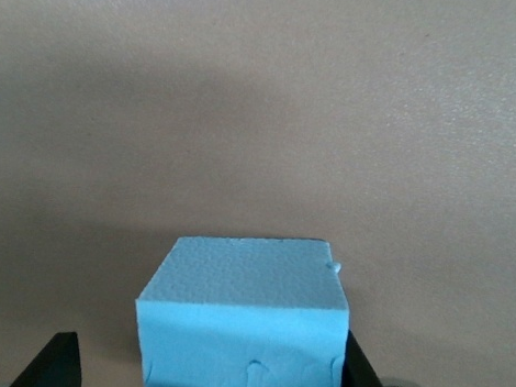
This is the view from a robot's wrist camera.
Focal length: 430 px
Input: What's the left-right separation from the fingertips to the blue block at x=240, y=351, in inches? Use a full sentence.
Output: The side offset from the fingertips to the blue block at x=240, y=351 works out to 0.5 inches right.
